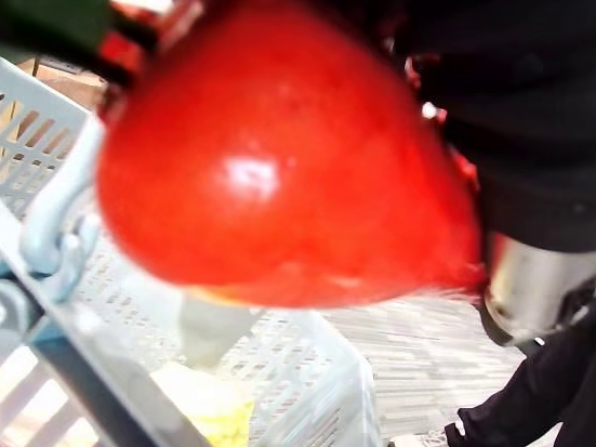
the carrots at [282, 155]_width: 7 centimetres
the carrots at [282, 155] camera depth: 6 centimetres
